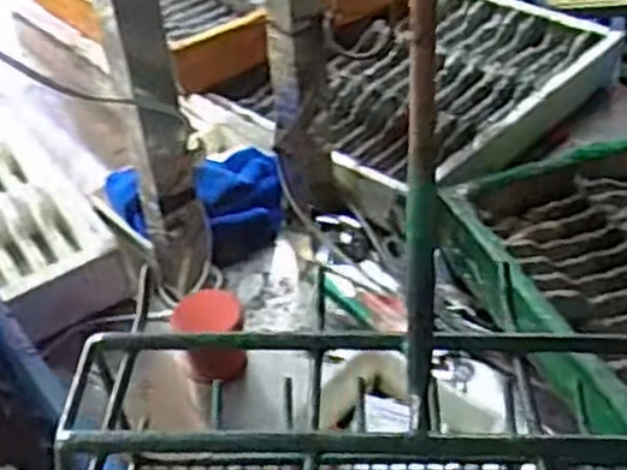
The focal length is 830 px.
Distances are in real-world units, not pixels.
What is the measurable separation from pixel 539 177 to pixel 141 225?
50.6cm

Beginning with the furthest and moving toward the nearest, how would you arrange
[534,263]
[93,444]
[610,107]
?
[610,107]
[534,263]
[93,444]

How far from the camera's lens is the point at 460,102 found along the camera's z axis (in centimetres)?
122.0

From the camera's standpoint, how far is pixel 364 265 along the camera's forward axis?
3.605 feet

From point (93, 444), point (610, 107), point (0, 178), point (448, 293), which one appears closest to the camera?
point (93, 444)

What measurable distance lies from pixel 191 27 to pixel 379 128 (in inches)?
13.18

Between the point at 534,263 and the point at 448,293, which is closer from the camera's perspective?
the point at 534,263

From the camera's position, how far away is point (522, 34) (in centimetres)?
133.1

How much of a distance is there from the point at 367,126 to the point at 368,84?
8.7 cm

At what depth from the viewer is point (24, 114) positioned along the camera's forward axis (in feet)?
4.391

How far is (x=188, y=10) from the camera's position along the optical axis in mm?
1319

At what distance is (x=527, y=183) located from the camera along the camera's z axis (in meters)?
1.044

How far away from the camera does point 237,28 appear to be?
3.957 feet

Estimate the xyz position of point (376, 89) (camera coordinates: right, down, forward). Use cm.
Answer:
(9.3, -21.7, 122.8)

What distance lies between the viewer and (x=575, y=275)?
0.923 meters

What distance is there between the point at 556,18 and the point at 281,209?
57.2cm

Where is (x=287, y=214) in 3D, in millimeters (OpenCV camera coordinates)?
(-35, -27, 1104)

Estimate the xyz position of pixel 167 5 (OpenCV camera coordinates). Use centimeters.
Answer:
(-23.8, -37.5, 134.3)

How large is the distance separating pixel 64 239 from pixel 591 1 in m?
1.266

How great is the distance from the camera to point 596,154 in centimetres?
107.1

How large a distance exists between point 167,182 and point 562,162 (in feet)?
1.663

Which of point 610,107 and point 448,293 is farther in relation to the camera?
point 610,107
